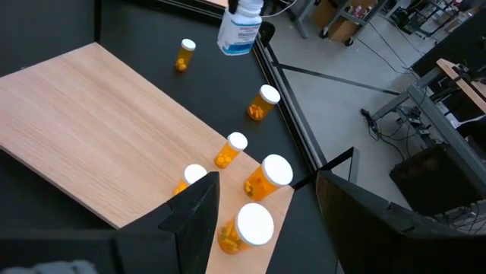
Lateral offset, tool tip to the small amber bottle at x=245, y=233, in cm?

1.0 centimetres left

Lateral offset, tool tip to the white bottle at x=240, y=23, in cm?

1.8 centimetres left

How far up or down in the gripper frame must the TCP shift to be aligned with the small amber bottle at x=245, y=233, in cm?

12.5 centimetres down

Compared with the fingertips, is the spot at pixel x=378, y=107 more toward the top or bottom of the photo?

top

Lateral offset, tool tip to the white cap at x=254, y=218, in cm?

0.1 centimetres left

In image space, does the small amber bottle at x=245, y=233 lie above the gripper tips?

no

